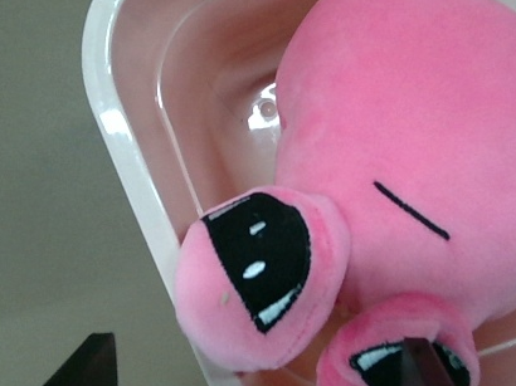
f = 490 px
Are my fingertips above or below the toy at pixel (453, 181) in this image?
Below.
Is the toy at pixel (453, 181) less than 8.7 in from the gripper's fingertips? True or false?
True.
